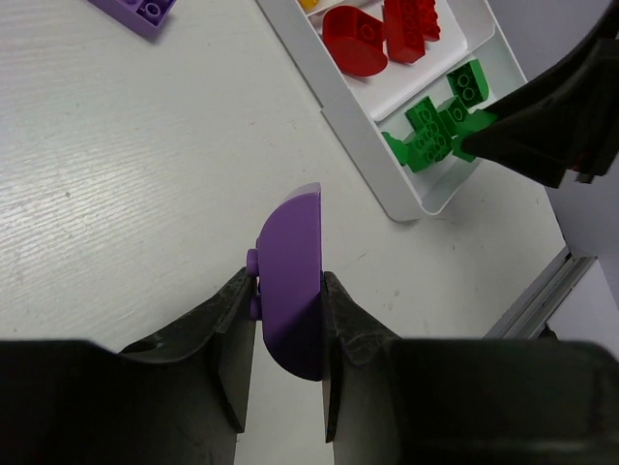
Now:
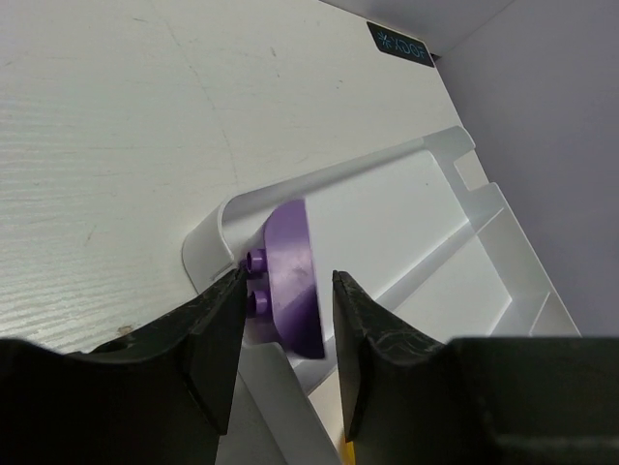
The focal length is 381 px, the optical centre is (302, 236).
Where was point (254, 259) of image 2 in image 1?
moved
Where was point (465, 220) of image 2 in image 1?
out of view
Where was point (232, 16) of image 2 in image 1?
out of view
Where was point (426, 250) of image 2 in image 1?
out of view
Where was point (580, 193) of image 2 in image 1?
out of view
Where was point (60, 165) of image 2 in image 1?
out of view
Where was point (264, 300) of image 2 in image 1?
moved
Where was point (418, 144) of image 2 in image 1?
out of view
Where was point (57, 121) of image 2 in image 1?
out of view
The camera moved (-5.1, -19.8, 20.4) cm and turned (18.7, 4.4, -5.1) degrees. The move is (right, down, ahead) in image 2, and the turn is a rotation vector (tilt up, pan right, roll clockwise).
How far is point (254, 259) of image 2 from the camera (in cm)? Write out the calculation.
In image 1: it moved, so can't triangulate
Depth by eye ~ 11.8 cm
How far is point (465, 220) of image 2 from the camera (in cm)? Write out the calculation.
In image 1: out of view, so can't triangulate
Depth by eye ~ 33.5 cm
